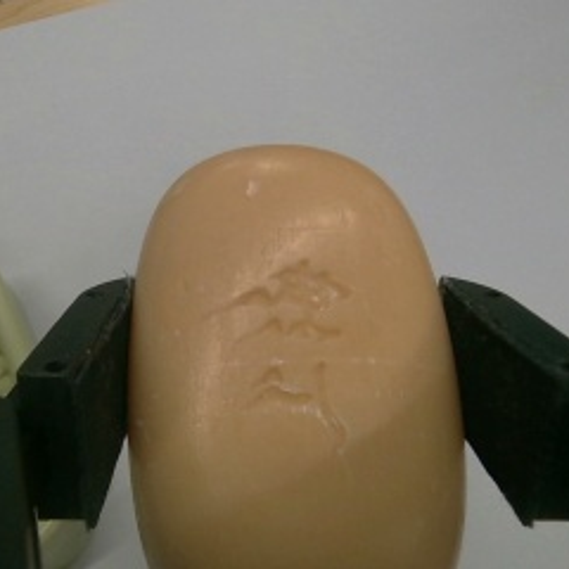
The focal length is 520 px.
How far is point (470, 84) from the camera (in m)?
0.322
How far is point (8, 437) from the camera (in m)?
0.062
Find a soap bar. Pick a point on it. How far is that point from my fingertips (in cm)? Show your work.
Where the fingertips would meet: at (279, 314), depth ≈ 11.2 cm
Soap bar: at (297, 427), depth ≈ 7.3 cm
Forward = object depth - fingertip depth = 7.3 - 11.2 = -3.9 cm
Right of the fingertips ≈ -0.1 cm
Down from the fingertips ≈ 1.4 cm
Straight-line distance = √(forward² + right² + down²) = √((-3.9)² + (-0.1)² + 1.4²) = 4.1 cm
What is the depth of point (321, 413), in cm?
7.4
